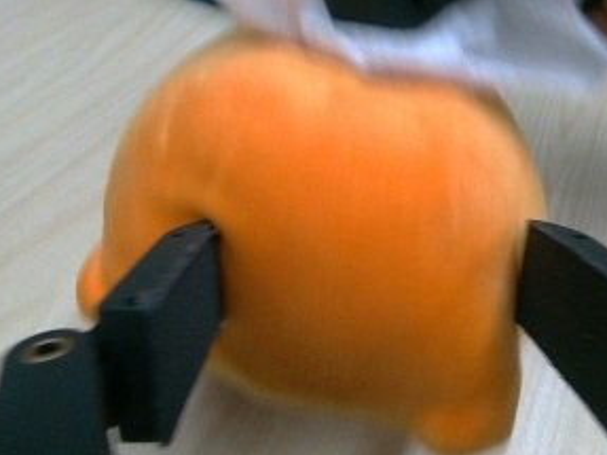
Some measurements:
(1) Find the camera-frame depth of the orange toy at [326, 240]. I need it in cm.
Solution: around 8.2 centimeters
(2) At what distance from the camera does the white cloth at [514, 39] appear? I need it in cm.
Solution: around 11.2 centimeters
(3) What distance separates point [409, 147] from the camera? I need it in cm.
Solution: around 8.1 centimeters
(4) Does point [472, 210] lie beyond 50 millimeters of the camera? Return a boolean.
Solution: true
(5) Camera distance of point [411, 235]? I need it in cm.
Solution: around 8.1 centimeters
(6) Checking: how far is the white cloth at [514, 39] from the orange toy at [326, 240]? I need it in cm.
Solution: around 7.6 centimeters
